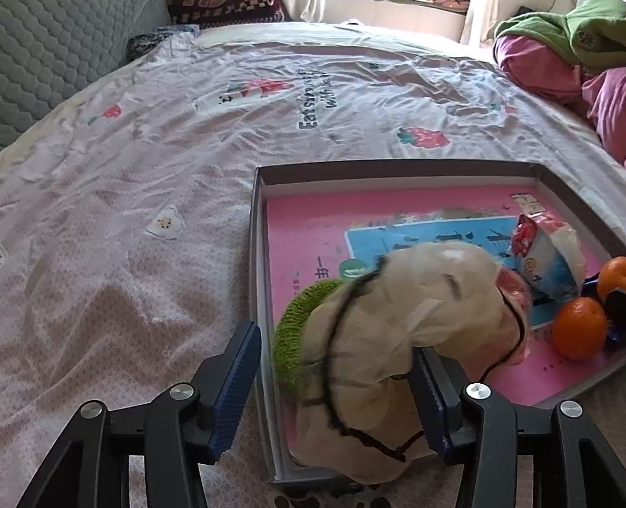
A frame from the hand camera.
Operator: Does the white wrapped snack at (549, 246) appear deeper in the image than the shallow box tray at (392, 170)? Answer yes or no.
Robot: No
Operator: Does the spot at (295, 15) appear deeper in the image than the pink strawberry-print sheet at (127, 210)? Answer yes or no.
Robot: Yes
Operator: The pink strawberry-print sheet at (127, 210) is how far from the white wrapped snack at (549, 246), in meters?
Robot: I'd say 0.318 meters.
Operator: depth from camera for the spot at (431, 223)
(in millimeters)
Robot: It's roughly 250 millimeters from the lens.
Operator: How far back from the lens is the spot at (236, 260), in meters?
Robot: 0.220 meters or so.
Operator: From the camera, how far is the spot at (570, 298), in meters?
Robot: About 0.163 meters.
